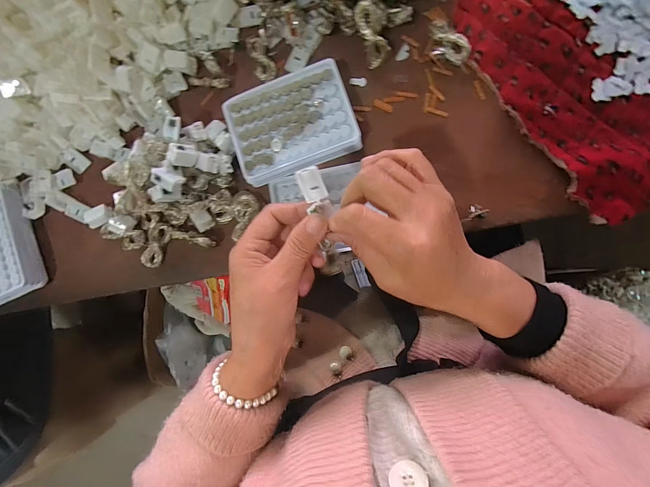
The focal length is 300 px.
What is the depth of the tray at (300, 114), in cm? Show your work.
Opposite edges: (233, 144), (350, 101)
Physical span ~ 13.6 cm
Span in the image = sqrt((350 - 233)**2 + (144 - 101)**2) = 125 px
Distance from the camera = focal length * physical span / span in the image = 300 * 13.6 / 125 = 32.6 cm
